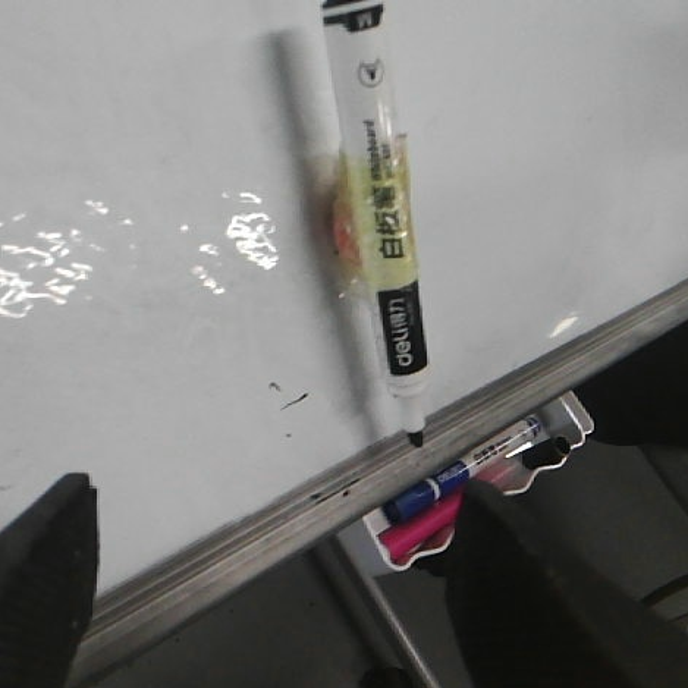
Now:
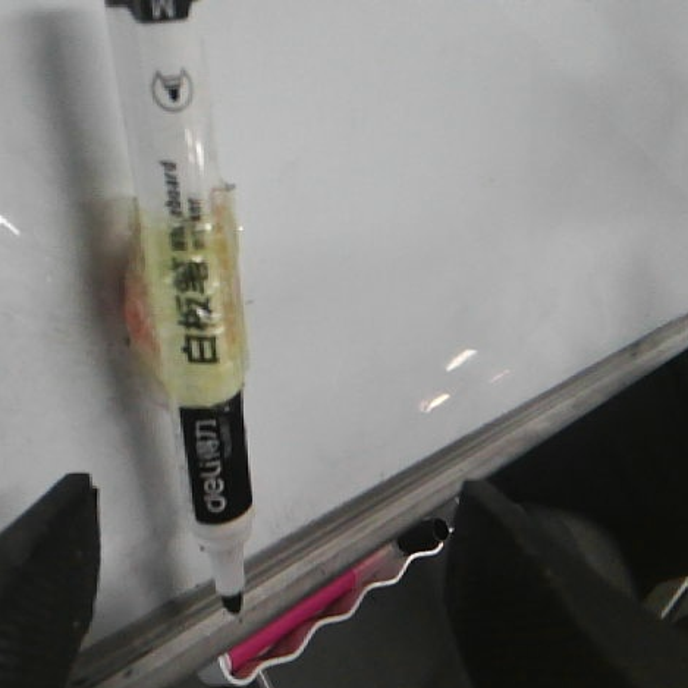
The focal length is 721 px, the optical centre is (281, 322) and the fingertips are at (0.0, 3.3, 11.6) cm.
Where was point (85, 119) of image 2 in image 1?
[300, 103]
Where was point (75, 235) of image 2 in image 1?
[299, 182]
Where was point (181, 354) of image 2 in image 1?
[378, 253]
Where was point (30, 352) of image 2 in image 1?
[275, 264]
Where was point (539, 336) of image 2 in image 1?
[640, 250]
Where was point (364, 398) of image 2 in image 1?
[498, 300]
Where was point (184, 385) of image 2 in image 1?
[381, 275]
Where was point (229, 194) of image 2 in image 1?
[403, 141]
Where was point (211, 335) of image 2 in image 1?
[399, 237]
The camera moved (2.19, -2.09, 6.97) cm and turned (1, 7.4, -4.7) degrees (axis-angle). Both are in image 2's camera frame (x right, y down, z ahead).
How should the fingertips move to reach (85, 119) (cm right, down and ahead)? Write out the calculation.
In image 1: (300, 103)
Lens distortion: small
Corrected for the turn = (300, 103) rotated by (-1, -7.4, 4.7) degrees = (224, 114)
Disparity in x = 224 - 85 = 139 px
Pixels from centre = 224 - 281 = -57 px
Depth = (focal length * move right - pixels from centre * move ahead) / disparity = (721 * 2.19 - (-57) * 6.97) / 139 = (1578.99 - (-397.29)) / 139 = 1976.28 / 139 = 14.2 cm
Right of the camera = (x - centre x) * depth / focal length = (85 - 281) * 14.2 / 721 = -3.9 cm
Down from the camera = (y - centre y) * depth / focal length = (119 - 322) * 14.2 / 721 = -4.0 cm
From the fingertips = (right, down, depth) - fingertips = (-3.9, -4.0, 14.2) - (0.0, 3.3, 11.6) = (-3.9, -7.3, 2.6) cm
Would the fingertips close on that exact spot? no
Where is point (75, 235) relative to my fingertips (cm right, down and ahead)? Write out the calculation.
In image 1: (299, 182)
Lens distortion: small
Corrected for the turn = (299, 182) rotated by (-1, -7.4, 4.7) degrees = (217, 193)
Disparity in x = 217 - 75 = 142 px
Pixels from centre = 217 - 281 = -64 px
Depth = (focal length * move right - pixels from centre * move ahead) / disparity = (721 * 2.19 - (-64) * 6.97) / 142 = (1578.99 - (-446.08)) / 142 = 2025.07 / 142 = 14.3 cm
Right of the camera = (x - centre x) * depth / focal length = (75 - 281) * 14.3 / 721 = -4.1 cm
Down from the camera = (y - centre y) * depth / focal length = (235 - 322) * 14.3 / 721 = -1.7 cm
From the fingertips = (right, down, depth) - fingertips = (-4.1, -1.7, 14.3) - (0.0, 3.3, 11.6) = (-4.1, -5.0, 2.7) cm
Would the fingertips close on that exact spot? no
